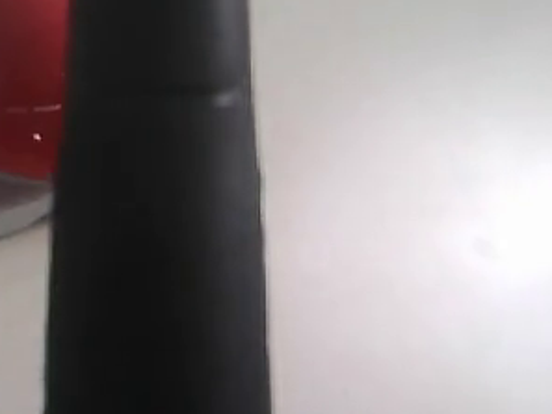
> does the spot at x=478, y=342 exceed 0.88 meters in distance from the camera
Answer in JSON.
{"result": false}
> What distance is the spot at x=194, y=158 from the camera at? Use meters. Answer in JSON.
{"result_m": 0.074}
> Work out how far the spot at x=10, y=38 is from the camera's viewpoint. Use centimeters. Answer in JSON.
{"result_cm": 27.7}
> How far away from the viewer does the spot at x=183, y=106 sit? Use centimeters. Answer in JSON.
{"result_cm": 7.5}
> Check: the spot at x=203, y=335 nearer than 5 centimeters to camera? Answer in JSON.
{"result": false}
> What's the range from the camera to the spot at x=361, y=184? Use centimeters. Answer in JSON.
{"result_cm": 42.6}
